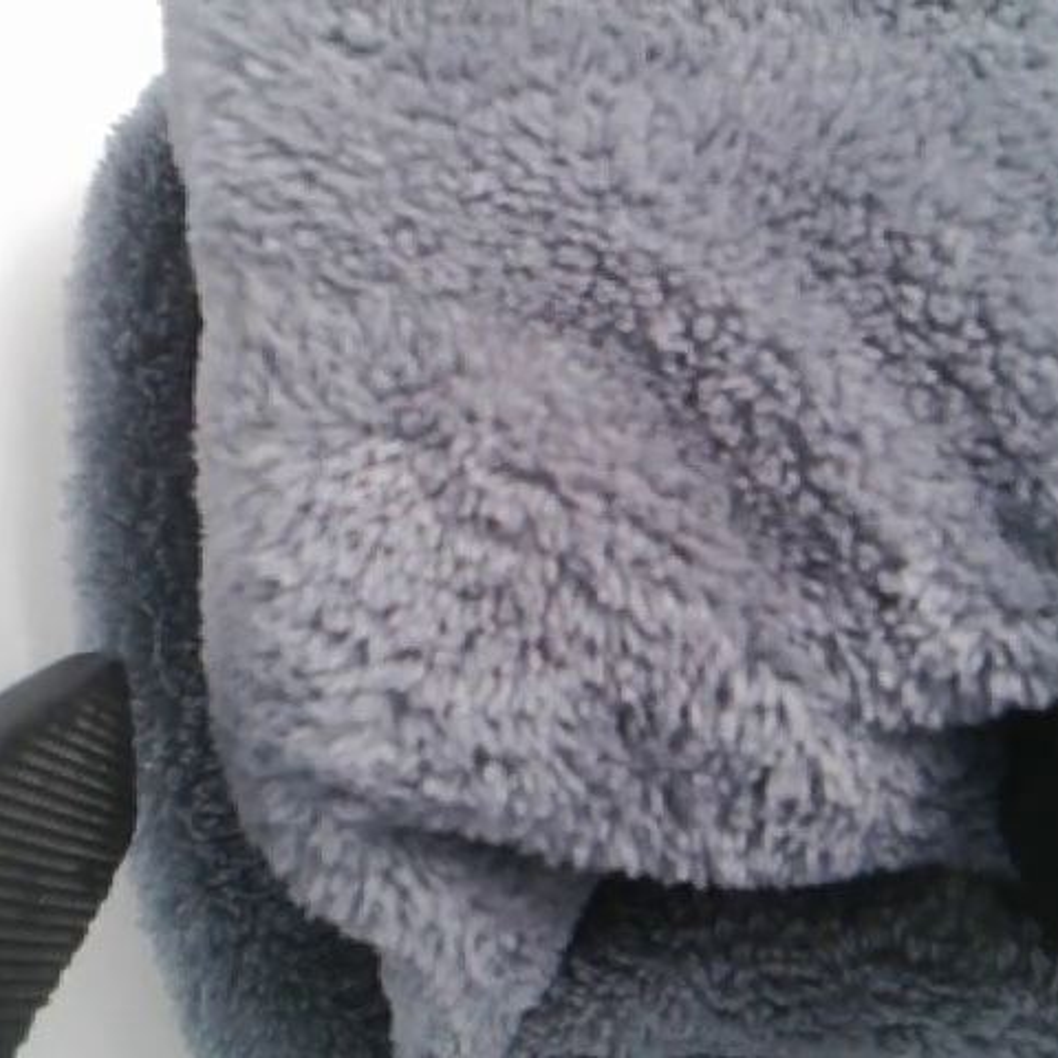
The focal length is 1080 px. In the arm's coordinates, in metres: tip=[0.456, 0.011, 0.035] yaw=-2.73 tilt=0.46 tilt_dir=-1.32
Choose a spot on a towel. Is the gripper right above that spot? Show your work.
Towel: pixel (706, 662)
Spot straight below the gripper: (572, 769)
Offset right in the picture ≈ 0.009 m
Offset up in the picture ≈ 0.013 m
Picture right, in the arm's axes = (cos(yaw), sin(yaw)) = (cos(-2.73), sin(-2.73)) = (-0.916, -0.400)
Picture up, in the arm's axes = (-sin(yaw), cos(yaw)) = (0.400, -0.916)
Move = offset right * picture right + offset up * picture up = 0.009 * (-0.916, -0.400) + 0.013 * (0.400, -0.916) = (-0.003, -0.016) m
New position = tip + move = (0.456, 0.011) + (-0.003, -0.016) = (0.453, -0.005) m
Length of the move = sqrt((-0.003)^2 + (-0.016)^2) = 0.016 m
Lined up (within 0.02 m)? 0.016 < 0.02, so yes
